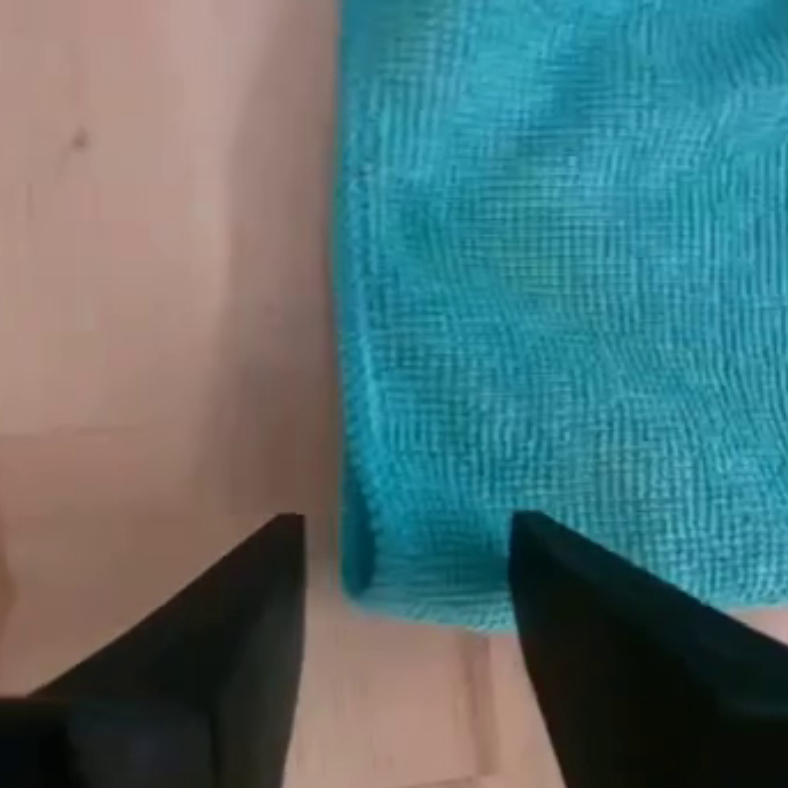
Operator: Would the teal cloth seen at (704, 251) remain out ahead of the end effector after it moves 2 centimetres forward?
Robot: yes
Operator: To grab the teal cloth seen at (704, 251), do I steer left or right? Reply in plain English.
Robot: For alignment with the teal cloth seen at (704, 251), the direction of travel is right.
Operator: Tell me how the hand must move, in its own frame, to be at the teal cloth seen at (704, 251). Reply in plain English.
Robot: The TCP reaches the teal cloth seen at (704, 251) after a tool-frame translation of 5.2 centimetres right, 3.7 centimetres up and 3.3 centimetres forward.
